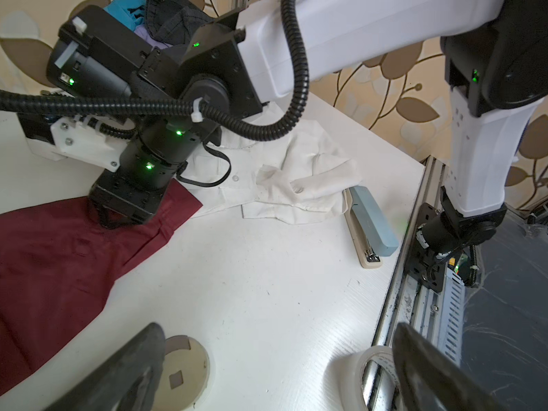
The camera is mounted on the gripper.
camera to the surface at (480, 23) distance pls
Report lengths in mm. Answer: 156 mm
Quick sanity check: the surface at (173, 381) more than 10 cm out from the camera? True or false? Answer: true
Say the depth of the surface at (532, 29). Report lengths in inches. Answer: 5.7 in
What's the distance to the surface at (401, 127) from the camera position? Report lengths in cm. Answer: 65.2 cm
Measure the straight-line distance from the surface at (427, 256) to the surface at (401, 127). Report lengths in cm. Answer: 38.5 cm
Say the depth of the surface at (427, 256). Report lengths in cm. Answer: 42.4 cm
